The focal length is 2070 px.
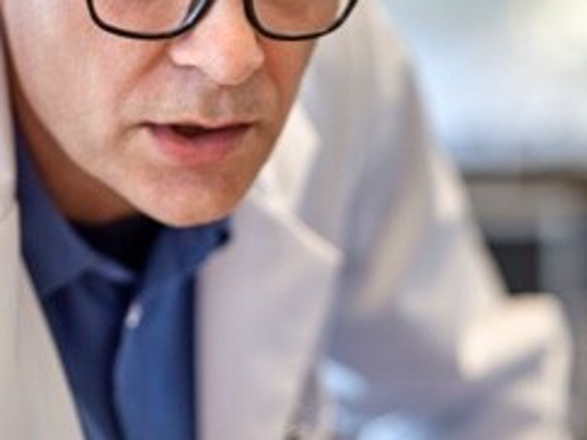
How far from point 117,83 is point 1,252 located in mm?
138

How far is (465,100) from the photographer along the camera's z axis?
50.0 ft

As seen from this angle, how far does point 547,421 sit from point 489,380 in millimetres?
73

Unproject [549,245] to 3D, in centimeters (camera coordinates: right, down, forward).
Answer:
(60, 6, 486)

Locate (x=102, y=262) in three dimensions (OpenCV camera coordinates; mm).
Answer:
(-121, 27, 1316)

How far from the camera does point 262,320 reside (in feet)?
4.73

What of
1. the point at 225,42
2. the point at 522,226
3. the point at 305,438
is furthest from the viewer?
the point at 522,226

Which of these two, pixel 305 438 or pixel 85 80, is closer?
pixel 85 80

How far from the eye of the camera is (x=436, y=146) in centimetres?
179

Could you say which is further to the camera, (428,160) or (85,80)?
(428,160)

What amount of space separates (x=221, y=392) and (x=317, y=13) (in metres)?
0.40

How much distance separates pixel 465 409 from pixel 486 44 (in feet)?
44.3

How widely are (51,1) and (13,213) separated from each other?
137 mm

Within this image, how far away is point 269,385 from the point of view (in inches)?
56.7

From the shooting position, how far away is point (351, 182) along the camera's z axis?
65.6 inches

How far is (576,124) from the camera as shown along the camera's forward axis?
14.1m

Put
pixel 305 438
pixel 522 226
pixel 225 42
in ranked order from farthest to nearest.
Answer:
1. pixel 522 226
2. pixel 305 438
3. pixel 225 42

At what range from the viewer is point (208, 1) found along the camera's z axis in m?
1.03

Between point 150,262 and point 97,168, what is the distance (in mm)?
226

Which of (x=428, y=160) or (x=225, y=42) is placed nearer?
(x=225, y=42)

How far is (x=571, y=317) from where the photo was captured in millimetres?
4705

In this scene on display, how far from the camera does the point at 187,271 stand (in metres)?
1.37

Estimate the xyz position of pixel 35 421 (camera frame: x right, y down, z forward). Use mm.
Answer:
(-151, 118, 1208)
